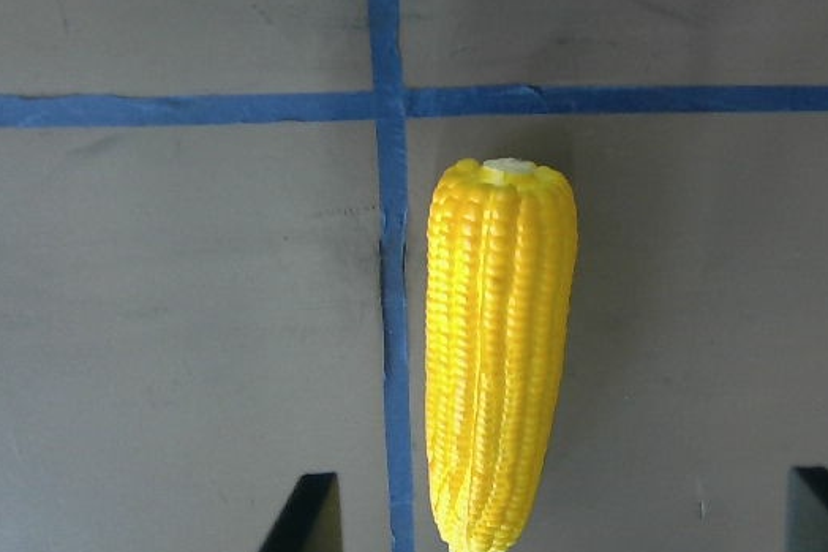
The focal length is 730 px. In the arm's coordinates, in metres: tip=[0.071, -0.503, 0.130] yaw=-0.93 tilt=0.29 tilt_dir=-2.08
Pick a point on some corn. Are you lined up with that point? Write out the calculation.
Corn: pixel (501, 238)
Where the gripper would land: (508, 312)
Gap right in the image ≈ -0.002 m
Gap up in the image ≈ 0.025 m
Image right, in the arm's axes = (cos(yaw), sin(yaw)) = (cos(-0.93), sin(-0.93)) = (0.598, -0.802)
Image up, in the arm's axes = (-sin(yaw), cos(yaw)) = (0.802, 0.598)
Move = gap right × image right + gap up × image up = -0.002 × (0.598, -0.802) + 0.025 × (0.802, 0.598) = (0.019, 0.017) m
Goal = tip + move = (0.071, -0.503) + (0.019, 0.017) = (0.090, -0.486) m
Length of the move = √(0.019² + 0.017²) = 0.025 m
Lined up (within 0.02 m)? 0.025 ≥ 0.02, so no
